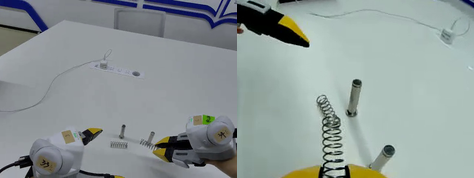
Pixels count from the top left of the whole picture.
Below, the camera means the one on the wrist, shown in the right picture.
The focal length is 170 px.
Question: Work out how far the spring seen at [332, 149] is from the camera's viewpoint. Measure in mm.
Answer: approx. 198 millimetres

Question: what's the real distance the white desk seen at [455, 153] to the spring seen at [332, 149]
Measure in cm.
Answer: approx. 17.8 centimetres

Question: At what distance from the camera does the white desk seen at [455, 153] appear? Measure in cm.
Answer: approx. 21.2 centimetres

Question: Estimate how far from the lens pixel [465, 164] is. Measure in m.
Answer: approx. 0.199 metres

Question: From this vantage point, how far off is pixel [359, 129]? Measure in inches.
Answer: approx. 8.9 inches

